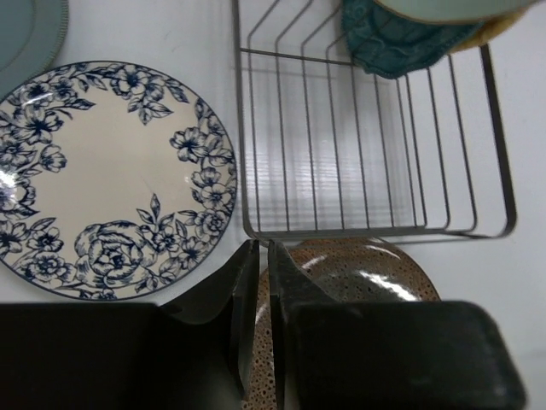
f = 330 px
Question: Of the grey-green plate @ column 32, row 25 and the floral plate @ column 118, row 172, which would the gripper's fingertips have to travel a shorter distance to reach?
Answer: floral plate

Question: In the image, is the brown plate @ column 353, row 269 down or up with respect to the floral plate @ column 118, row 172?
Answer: down

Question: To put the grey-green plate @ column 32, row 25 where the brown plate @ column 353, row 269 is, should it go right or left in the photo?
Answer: right

